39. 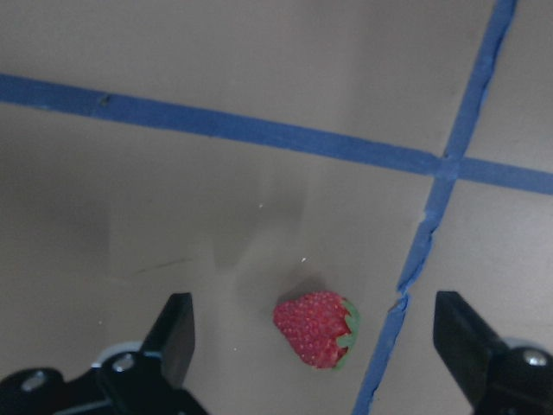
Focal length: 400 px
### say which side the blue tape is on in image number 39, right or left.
left

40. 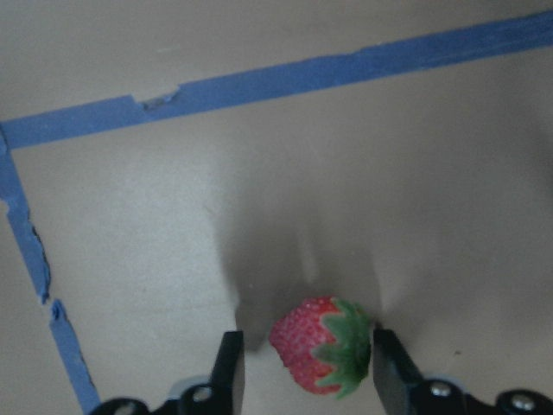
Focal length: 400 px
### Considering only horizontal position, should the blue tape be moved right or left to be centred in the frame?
left

